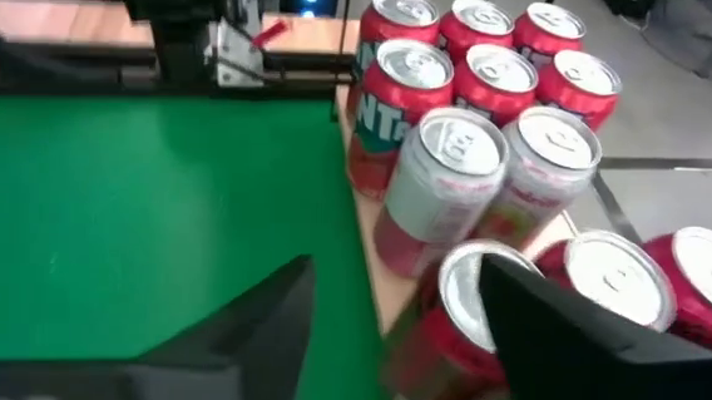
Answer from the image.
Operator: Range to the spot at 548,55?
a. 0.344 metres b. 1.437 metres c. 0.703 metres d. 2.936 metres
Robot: a
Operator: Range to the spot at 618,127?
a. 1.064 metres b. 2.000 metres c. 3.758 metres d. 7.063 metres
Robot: b
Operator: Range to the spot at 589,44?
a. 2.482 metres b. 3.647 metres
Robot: a
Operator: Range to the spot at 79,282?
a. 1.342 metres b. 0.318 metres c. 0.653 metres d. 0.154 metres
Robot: b
